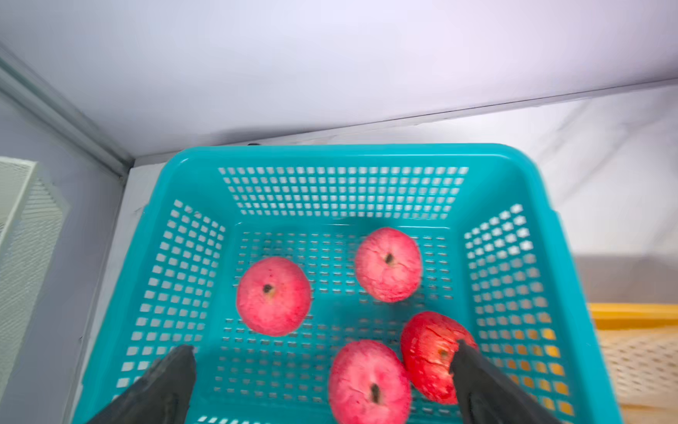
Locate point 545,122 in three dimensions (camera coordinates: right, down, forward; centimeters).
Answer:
(28.8, -11.7, 37.8)

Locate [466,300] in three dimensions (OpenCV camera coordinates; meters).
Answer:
(0.134, 0.089, 0.282)

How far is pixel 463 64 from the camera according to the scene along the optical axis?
1.155 feet

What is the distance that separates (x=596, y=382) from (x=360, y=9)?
34.9 cm

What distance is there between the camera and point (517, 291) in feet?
0.738

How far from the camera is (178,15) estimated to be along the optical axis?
26.0 centimetres

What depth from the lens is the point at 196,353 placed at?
265 millimetres

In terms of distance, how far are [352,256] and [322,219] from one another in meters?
0.056

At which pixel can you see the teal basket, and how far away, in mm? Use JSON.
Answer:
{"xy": [324, 157], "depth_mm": 250}

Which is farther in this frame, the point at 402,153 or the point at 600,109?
the point at 600,109

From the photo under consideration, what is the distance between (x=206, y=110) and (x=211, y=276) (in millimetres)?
218

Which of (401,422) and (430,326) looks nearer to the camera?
(401,422)

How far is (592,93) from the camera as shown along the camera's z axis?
39.9 centimetres

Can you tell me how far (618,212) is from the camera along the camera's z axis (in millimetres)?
321

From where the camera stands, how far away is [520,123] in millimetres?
380

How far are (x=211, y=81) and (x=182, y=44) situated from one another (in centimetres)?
4.8

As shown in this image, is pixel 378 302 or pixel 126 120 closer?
pixel 378 302

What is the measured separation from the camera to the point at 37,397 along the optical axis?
0.851 feet
